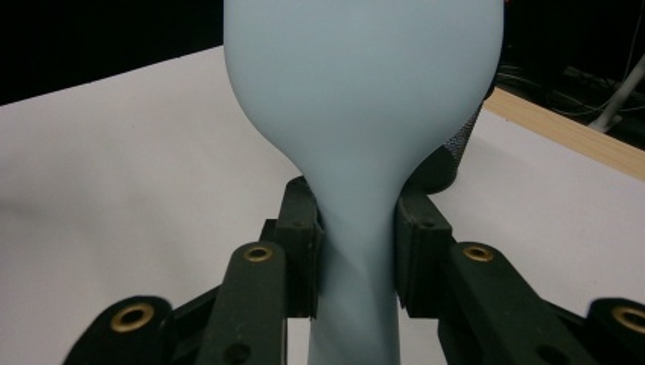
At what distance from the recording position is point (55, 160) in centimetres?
33.7

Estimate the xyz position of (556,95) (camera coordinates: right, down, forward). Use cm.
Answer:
(108.4, -40.3, 151.9)

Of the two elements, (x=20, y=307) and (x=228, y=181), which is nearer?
(x=20, y=307)

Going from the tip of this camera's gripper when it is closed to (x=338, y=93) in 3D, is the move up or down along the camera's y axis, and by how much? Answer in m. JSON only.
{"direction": "up", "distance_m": 0.028}

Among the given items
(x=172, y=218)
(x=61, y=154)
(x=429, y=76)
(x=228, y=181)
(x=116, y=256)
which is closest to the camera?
(x=429, y=76)

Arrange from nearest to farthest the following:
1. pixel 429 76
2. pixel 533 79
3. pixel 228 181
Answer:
pixel 429 76
pixel 228 181
pixel 533 79

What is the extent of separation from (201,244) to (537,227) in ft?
0.914

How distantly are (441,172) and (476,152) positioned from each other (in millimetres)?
81

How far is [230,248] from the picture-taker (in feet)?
0.863

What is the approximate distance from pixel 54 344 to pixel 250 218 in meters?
0.152

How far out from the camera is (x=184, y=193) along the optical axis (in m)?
0.305

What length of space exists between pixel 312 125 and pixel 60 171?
0.355 metres

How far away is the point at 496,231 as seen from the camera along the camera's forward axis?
0.272 m

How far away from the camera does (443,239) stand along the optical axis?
0.246ft

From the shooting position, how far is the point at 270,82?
81 mm

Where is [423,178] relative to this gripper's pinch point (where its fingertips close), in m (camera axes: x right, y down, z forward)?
(0.081, -0.010, 0.181)

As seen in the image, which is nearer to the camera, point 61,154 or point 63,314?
point 63,314

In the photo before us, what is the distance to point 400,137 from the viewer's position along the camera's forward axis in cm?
8.3

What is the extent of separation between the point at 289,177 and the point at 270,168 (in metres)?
0.024

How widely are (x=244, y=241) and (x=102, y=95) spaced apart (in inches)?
12.52

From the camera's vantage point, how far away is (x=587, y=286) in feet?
0.778

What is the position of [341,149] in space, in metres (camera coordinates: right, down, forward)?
(0.005, -0.008, 0.084)

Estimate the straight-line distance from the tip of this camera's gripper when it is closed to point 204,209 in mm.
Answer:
213

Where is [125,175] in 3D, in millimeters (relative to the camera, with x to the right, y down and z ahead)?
(-192, -6, 322)

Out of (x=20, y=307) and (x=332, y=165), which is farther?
(x=20, y=307)

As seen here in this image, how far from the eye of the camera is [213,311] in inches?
2.13

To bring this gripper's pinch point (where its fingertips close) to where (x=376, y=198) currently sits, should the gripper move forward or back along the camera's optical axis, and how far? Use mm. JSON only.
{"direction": "back", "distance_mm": 25}
